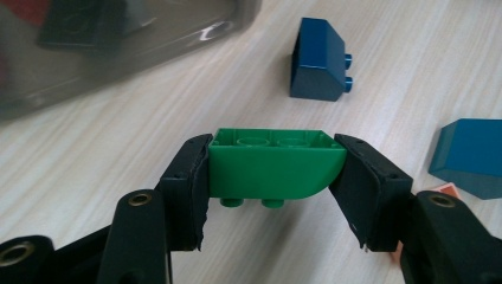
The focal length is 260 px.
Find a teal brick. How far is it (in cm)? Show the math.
Location: (470, 155)
Edges: (465, 118), (465, 189)
Span in the image = 189 - 118 = 71 px
Real span ≈ 3.8 cm
Distance = focal length × real span / span in the image = 260 × 3.8 / 71 = 13.9 cm
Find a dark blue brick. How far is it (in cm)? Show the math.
Location: (319, 58)
Edges: (320, 99), (324, 20)
Span in the image = √((324 - 320)² + (99 - 20)²) = 79 px
Real span ≈ 4.3 cm
Distance = focal length × real span / span in the image = 260 × 4.3 / 79 = 14.2 cm
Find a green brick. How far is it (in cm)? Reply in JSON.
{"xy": [269, 165], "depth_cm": 8.1}
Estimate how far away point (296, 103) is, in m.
0.156
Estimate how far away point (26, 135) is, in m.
0.147
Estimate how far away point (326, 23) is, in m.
0.137
